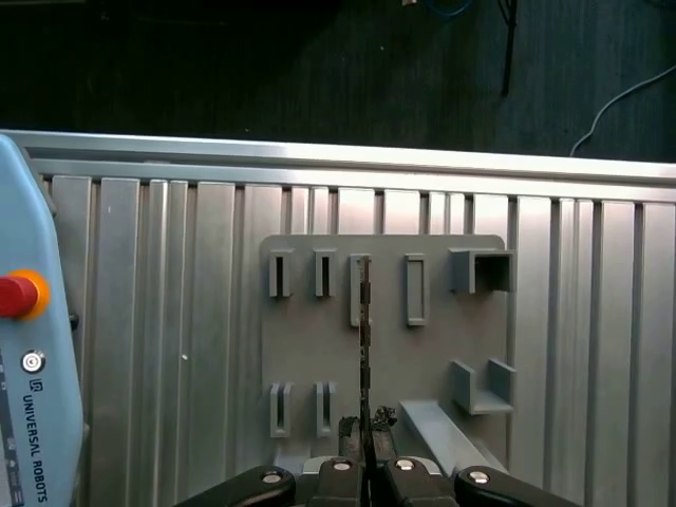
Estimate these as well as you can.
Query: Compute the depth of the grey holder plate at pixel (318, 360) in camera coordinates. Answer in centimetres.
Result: Somewhere near 34.9 centimetres.
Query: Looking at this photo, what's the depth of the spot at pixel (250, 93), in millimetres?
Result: It's roughly 1163 millimetres from the lens.
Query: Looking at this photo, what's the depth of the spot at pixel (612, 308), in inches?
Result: The depth is 14.7 inches.
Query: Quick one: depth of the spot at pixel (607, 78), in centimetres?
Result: 125.9 centimetres from the camera.
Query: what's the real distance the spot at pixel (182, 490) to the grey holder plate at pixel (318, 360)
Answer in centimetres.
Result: Just about 15.9 centimetres.
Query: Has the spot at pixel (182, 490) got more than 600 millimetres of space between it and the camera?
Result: no
